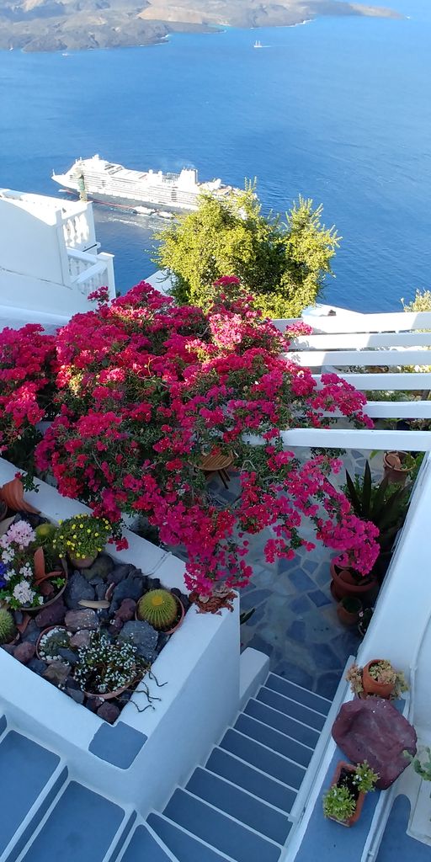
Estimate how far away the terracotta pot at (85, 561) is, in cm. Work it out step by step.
Edge pixels: (69, 557), (97, 557)
Real size ≈ 24.6 cm
Apparent size = 97 − 69 = 28 px
Focal length ≈ 550 px
Depth = focal length × real size ÷ apparent size = 550 × 24.6 ÷ 28 = 483.2 cm
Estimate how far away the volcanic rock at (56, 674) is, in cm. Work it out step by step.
Edge pixels: (46, 667), (67, 678)
Real size ≈ 17.4 cm
Apparent size = √((67 − 46)² + (678 − 667)²) = 24 px
Depth = focal length × real size ÷ apparent size = 550 × 17.4 ÷ 24 = 398.8 cm
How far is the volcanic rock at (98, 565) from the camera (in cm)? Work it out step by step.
Edge pixels: (86, 580), (112, 558)
Real size ≈ 29.3 cm
Apparent size = √((112 − 86)² + (580 − 558)²) = 34 px
Depth = focal length × real size ÷ apparent size = 550 × 29.3 ÷ 34 = 474.0 cm
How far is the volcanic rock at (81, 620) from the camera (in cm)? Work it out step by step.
Edge pixels: (64, 620), (98, 620)
Real size ≈ 26.9 cm
Apparent size = 98 − 64 = 34 px
Depth = focal length × real size ÷ apparent size = 550 × 26.9 ÷ 34 = 435.1 cm
